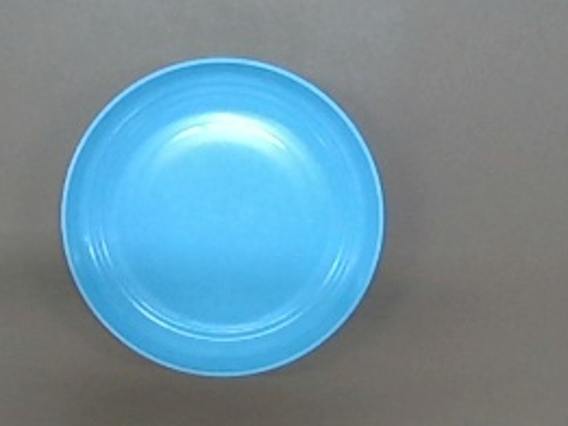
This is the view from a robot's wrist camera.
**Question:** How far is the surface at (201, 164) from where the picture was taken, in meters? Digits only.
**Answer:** 0.531

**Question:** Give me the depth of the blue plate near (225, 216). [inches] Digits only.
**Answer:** 21.1

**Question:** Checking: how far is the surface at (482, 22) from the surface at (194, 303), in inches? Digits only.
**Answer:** 10.0

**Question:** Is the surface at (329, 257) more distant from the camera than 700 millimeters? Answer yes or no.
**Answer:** no

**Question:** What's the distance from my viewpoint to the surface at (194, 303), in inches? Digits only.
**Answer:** 21.3

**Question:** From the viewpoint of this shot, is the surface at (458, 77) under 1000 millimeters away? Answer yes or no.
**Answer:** yes

